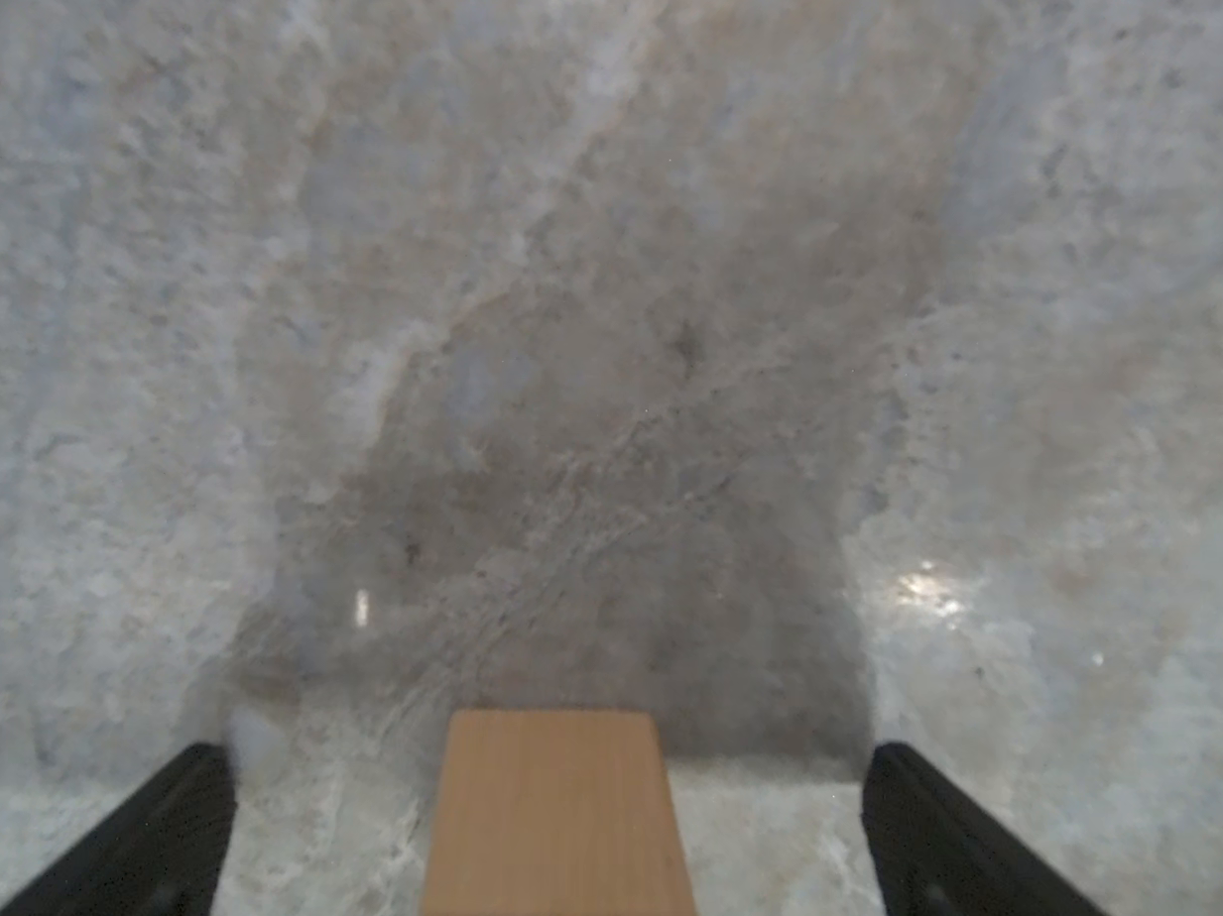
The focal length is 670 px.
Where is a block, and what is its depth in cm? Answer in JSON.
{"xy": [555, 861], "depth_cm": 7.4}
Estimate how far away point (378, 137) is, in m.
0.076
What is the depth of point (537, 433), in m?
0.085
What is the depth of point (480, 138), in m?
0.076
